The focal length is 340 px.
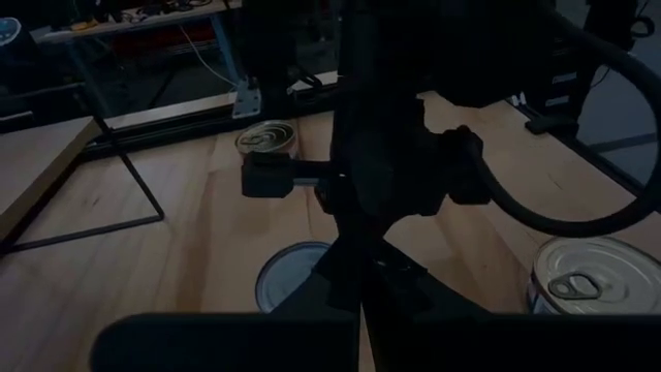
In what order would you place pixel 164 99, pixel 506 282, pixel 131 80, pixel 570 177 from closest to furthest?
pixel 506 282
pixel 570 177
pixel 164 99
pixel 131 80

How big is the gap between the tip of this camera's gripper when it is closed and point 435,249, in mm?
236

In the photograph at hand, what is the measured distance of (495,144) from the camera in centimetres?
44.2

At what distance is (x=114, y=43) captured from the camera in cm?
317.2

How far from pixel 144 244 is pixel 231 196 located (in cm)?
11.5

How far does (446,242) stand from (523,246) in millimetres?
69

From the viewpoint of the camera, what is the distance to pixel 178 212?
0.429 meters

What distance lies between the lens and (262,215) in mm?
401

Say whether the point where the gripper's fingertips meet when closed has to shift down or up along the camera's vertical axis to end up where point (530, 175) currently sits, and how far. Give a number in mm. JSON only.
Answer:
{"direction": "up", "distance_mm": 36}

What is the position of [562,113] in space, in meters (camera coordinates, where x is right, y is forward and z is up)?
(0.437, 0.629, 0.145)

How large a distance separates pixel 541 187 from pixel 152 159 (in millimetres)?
559

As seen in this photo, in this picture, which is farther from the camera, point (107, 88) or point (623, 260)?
point (107, 88)

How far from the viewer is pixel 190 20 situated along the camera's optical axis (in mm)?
2265

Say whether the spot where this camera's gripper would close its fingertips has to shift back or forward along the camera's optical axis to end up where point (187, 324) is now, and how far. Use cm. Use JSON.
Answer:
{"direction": "back", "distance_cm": 7.5}

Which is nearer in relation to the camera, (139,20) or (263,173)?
(263,173)

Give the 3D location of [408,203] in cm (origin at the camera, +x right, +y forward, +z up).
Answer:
(4.3, 18.9, -0.8)

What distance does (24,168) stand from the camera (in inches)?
10.46

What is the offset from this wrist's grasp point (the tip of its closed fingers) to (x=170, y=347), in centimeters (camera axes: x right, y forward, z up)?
(-2.7, -7.4, 0.2)

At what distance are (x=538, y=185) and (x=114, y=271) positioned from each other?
0.480 m

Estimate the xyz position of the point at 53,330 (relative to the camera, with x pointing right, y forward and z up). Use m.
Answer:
(-0.267, 0.316, -0.134)

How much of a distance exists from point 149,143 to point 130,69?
11.354ft

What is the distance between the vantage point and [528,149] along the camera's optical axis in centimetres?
42.3

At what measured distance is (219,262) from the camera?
1.155 feet

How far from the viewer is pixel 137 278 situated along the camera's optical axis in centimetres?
35.2

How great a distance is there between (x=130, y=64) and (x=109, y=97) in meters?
0.403

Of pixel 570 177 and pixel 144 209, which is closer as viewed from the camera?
pixel 570 177

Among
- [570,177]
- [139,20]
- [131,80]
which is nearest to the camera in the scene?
[570,177]
